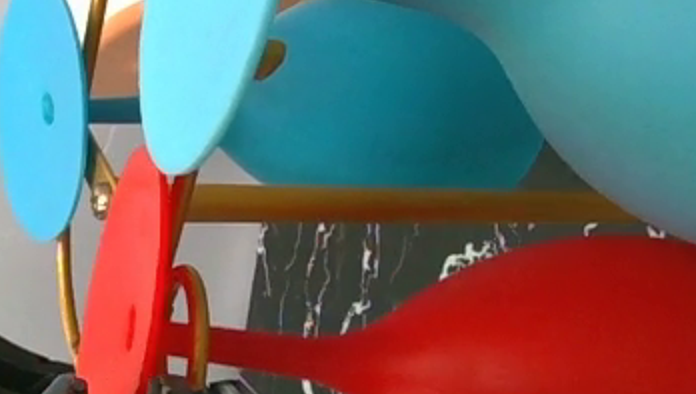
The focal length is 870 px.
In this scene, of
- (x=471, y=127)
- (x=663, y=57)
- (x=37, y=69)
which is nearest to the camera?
(x=663, y=57)

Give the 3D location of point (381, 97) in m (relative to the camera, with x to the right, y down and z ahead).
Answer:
(0.008, -0.030, 0.276)

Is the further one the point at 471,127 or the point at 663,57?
the point at 471,127

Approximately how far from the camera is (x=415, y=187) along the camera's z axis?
10.95 inches

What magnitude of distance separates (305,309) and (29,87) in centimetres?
51.8

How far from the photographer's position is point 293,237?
2.504 ft

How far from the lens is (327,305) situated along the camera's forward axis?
0.721m

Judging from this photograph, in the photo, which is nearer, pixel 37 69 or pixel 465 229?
pixel 37 69

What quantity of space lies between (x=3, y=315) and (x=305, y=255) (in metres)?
0.272

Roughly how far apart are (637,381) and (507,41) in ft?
0.224

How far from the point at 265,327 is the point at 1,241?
255mm

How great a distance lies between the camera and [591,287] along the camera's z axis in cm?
18.6

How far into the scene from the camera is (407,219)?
26.1cm

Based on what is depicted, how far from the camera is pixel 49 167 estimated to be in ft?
0.784

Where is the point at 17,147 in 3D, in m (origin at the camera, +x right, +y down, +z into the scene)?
(-0.101, -0.016, 0.256)

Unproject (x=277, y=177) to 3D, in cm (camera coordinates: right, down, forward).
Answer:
(-2.3, -0.6, 27.1)

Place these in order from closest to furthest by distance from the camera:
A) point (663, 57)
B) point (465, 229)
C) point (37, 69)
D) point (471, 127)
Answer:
point (663, 57), point (37, 69), point (471, 127), point (465, 229)

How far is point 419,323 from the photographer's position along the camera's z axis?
0.188m

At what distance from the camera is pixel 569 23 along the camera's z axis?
0.169m

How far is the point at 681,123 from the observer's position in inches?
6.67

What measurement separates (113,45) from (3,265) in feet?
1.781

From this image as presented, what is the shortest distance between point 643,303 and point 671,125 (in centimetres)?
3.6
